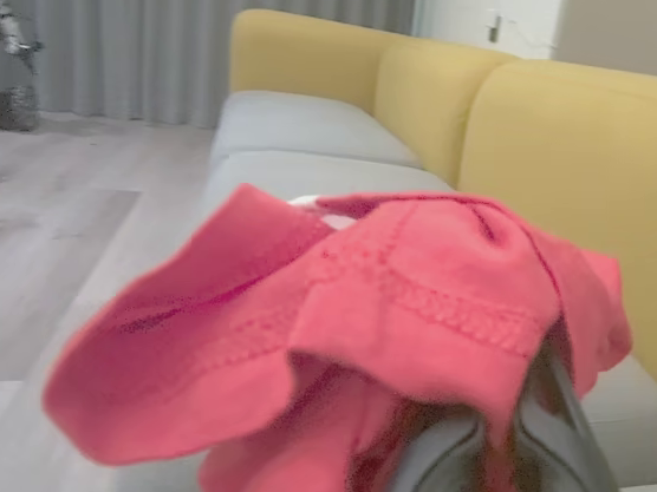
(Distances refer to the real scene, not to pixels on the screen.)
**Measure how far pixel (110, 13) and pixel (456, 69) are from each other.**
7.7 feet.

**Work out how far pixel (205, 119) is from the camera's viewpoint.**
11.8 feet.

**Find the depth of pixel (456, 69).**
5.3 feet.

**Q: distance between pixel (238, 92) and pixel (205, 119)?**
3.4 feet.

**pixel (110, 13) or pixel (648, 348) nearer to camera**
Pixel (648, 348).

**Report the depth value at pixel (449, 148).**
5.2 feet.

